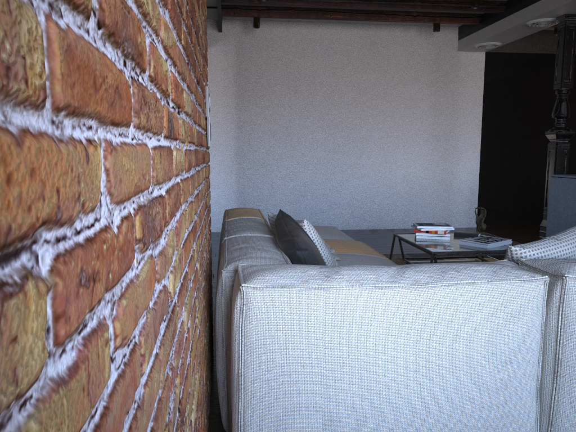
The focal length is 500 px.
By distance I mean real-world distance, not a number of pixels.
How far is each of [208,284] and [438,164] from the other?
5.42m

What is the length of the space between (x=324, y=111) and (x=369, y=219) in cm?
160

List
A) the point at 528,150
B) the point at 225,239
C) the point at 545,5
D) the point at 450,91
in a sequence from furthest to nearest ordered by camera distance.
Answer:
the point at 528,150 → the point at 450,91 → the point at 545,5 → the point at 225,239

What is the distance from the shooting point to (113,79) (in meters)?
0.40

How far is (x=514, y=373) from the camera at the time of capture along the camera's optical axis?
5.33 ft

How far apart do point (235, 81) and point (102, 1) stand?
6.32 metres

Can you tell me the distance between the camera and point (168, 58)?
0.82 m

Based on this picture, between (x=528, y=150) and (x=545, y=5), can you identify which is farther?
(x=528, y=150)

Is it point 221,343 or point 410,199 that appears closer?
point 221,343

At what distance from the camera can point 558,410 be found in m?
1.69

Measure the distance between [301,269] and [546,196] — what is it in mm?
4484

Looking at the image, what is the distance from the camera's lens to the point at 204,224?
187 cm

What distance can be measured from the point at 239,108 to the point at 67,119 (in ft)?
20.9

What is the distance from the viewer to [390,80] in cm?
669

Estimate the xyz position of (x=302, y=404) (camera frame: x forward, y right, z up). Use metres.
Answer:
(1.53, 0.04, -0.57)

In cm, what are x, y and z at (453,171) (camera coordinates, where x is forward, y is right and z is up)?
(696, 230, 67)

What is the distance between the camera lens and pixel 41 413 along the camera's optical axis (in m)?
0.24

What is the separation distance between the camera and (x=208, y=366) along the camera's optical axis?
2.01 metres

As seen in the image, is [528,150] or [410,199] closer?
[410,199]

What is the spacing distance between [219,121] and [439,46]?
312 centimetres

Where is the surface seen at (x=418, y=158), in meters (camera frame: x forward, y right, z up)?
(6.88, 1.80, 0.83)

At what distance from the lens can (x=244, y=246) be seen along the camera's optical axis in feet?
7.06

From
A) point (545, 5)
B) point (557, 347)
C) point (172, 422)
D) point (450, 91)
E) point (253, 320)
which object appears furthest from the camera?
point (450, 91)
